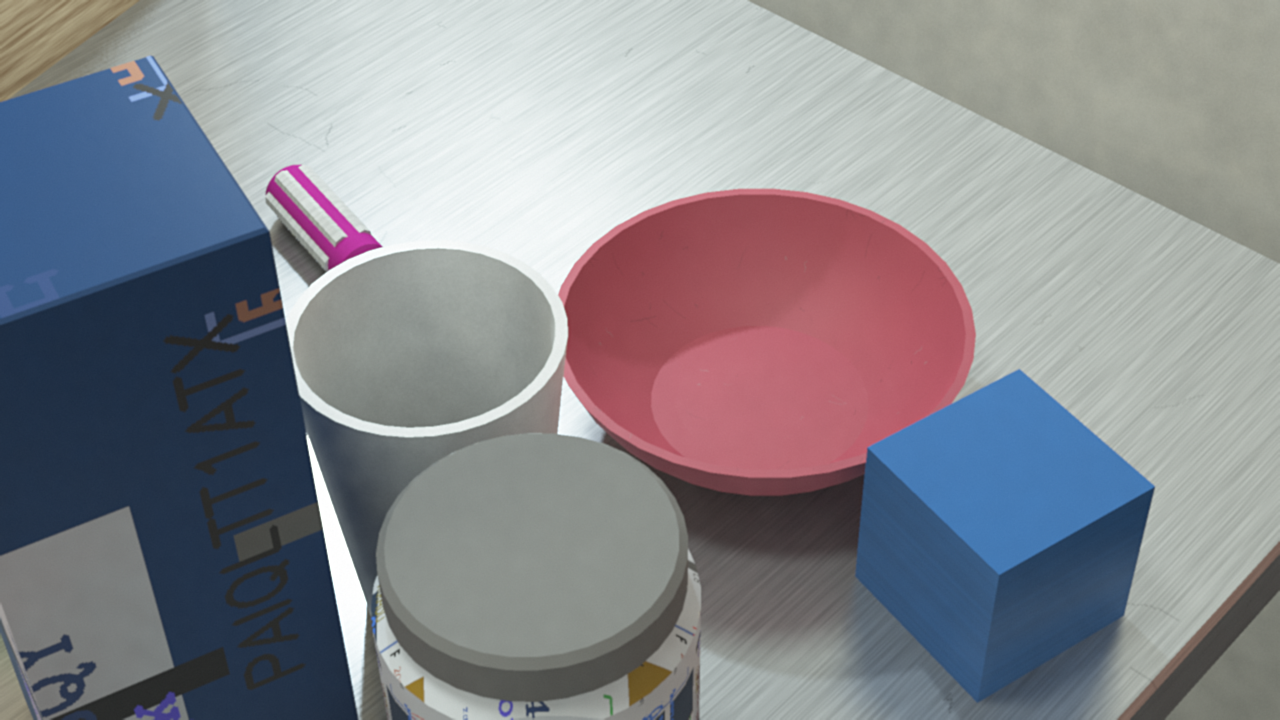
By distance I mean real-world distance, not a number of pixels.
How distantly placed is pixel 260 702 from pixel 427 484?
76 millimetres

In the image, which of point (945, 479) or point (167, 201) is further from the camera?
point (945, 479)

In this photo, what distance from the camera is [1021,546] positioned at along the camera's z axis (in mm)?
519

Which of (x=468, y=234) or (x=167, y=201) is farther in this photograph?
(x=468, y=234)

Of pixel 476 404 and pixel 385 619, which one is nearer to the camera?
pixel 385 619

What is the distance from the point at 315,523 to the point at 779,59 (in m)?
0.359

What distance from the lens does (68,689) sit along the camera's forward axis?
45.7 cm

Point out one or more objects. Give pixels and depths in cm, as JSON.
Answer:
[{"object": "jar", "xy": [537, 588], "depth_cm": 44.2}, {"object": "cube", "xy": [1000, 532], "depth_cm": 52.3}]

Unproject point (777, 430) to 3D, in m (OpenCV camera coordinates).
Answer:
(0.042, 0.022, 0.619)

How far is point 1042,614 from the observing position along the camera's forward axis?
54.1 cm

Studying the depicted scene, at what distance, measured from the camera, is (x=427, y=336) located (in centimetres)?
55.3

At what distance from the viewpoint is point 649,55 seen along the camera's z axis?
767 mm

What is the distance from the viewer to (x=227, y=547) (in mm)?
454

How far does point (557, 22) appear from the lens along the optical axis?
2.571 feet

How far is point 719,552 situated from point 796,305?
3.95 inches

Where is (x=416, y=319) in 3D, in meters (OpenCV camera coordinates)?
(-0.060, -0.011, 0.549)

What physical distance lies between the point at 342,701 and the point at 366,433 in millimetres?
72

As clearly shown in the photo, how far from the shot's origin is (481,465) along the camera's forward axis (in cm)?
46.9
